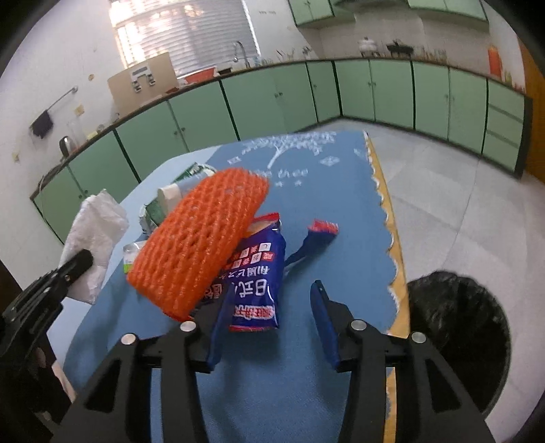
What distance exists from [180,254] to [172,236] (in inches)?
0.52

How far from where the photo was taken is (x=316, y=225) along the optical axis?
0.19 meters

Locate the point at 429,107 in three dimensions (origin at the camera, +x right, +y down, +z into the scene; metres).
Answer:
(1.410, -1.119, 1.225)

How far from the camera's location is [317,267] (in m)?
0.17

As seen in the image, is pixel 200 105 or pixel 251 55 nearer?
pixel 200 105

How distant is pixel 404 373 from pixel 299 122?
7.166 ft

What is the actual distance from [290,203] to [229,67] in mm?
1711

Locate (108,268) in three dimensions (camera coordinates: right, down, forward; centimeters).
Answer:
(-24.6, 5.5, 23.7)

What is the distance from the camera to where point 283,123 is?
179.9cm

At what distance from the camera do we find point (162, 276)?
0.10 m

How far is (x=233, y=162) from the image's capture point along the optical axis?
38.0cm

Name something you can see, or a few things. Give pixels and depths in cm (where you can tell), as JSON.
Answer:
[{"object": "black-lined trash bin", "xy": [460, 337]}, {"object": "blue snack wrapper", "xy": [257, 283], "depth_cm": 11.1}, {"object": "blue mat", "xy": [334, 191], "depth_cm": 23.9}, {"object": "orange foam fruit net", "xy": [201, 238]}]

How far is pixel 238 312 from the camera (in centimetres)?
10.8

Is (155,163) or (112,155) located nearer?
(112,155)

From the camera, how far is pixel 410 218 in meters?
0.83

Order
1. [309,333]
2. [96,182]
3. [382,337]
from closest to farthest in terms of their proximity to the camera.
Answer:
[382,337] → [309,333] → [96,182]

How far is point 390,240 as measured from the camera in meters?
0.17

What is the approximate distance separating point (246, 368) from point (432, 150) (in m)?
1.93
